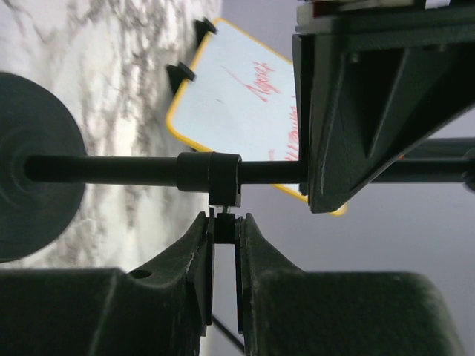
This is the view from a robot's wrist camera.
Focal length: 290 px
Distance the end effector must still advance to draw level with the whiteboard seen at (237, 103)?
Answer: Approx. 286 mm.
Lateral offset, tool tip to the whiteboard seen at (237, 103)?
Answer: It comes to 4 mm to the right.
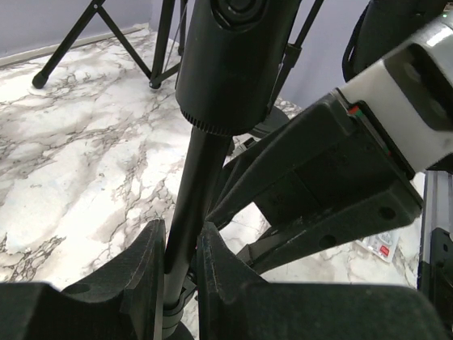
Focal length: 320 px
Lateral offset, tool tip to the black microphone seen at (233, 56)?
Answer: It comes to 14 mm to the right.
